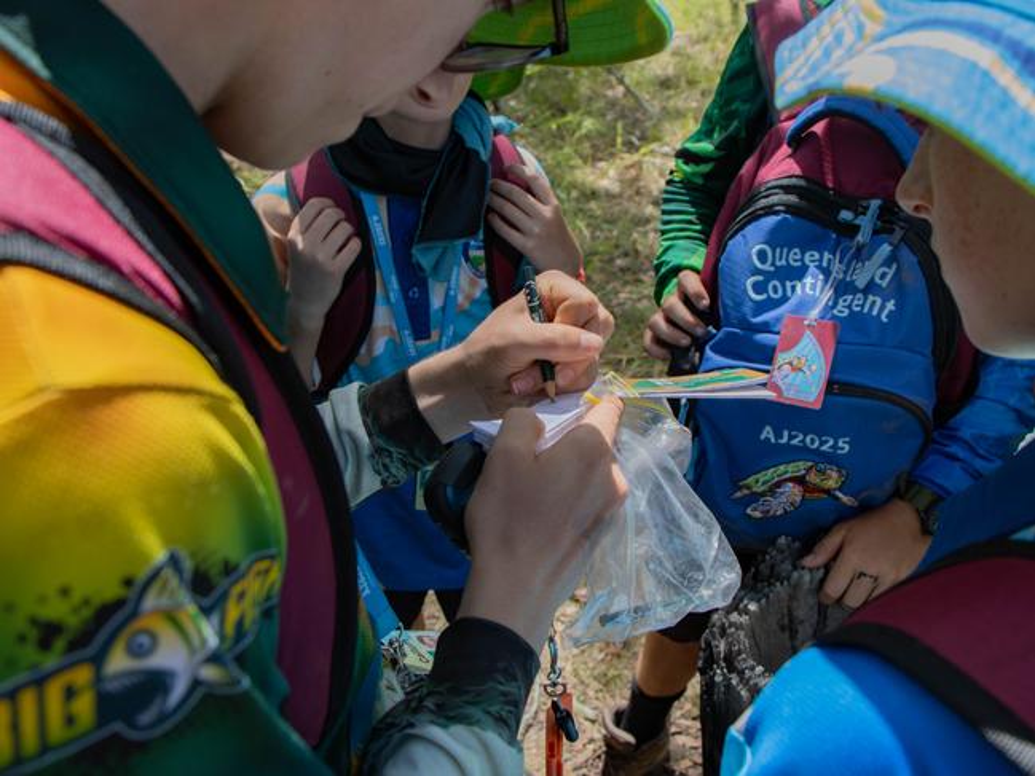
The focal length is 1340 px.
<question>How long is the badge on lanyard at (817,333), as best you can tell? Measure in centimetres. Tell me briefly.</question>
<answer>Measured along its longest side, the badge on lanyard at (817,333) is about 18.7 cm.</answer>
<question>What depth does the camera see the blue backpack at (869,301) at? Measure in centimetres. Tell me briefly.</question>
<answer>Relative to the camera, the blue backpack at (869,301) sits at a depth of 111.6 cm.</answer>
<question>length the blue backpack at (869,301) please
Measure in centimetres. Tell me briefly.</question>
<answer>The longest measurement of the blue backpack at (869,301) is around 37.4 cm.</answer>
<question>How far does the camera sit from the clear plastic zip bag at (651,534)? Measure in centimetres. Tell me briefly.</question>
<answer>The z-distance from the camera to the clear plastic zip bag at (651,534) is 100.8 cm.</answer>
